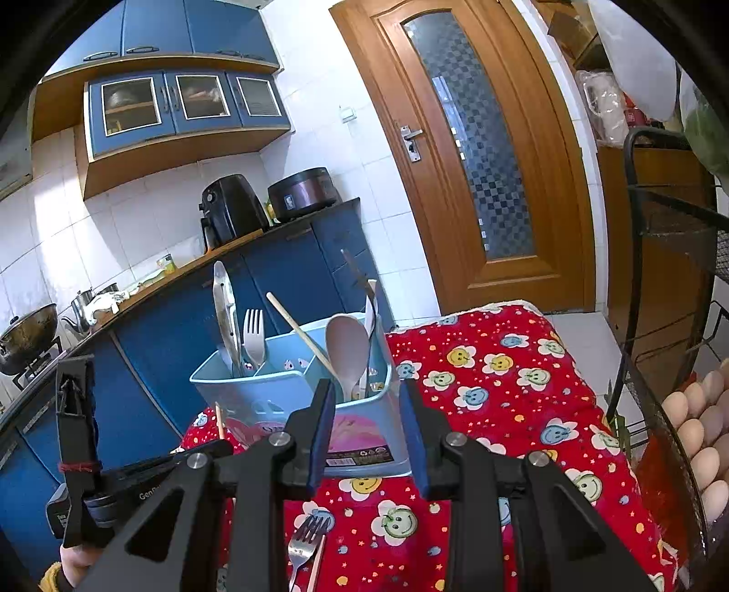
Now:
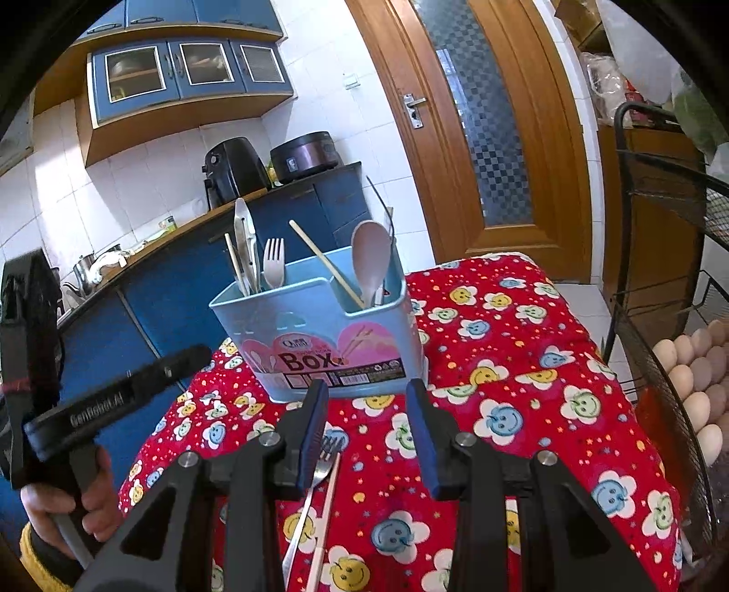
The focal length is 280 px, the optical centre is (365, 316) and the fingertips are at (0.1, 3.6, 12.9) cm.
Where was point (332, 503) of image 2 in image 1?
[316, 584]
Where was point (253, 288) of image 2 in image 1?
[234, 361]
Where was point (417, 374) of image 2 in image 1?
[405, 459]
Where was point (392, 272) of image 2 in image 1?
[378, 354]
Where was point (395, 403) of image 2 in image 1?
[381, 488]
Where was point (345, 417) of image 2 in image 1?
[331, 499]
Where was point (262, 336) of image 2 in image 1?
[243, 417]
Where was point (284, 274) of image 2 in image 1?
[265, 348]
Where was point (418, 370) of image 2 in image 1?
[407, 453]
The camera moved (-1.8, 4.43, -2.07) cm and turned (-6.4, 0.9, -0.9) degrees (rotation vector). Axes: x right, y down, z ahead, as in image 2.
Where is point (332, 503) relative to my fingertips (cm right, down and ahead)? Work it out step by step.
In image 1: (316, 584)
Lens distortion: too large to triangulate
Depth ~ 18.1 cm
Right of the camera ~ -2.5 cm
Down from the camera ~ 14.5 cm
Offset = (right, down, depth) - fingertips = (-2.5, 14.5, 18.1) - (0.1, 3.6, 12.9) = (-2.6, 10.9, 5.2) cm
Between the fingers? no
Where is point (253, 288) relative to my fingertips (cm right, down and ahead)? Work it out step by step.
In image 1: (234, 361)
Lens distortion: too large to triangulate
Depth ~ 28.2 cm
Right of the camera ~ -12.0 cm
Down from the camera ~ -3.0 cm
Offset = (right, down, depth) - fingertips = (-12.0, -3.0, 28.2) - (0.1, 3.6, 12.9) = (-12.1, -6.6, 15.3) cm
Between the fingers? no
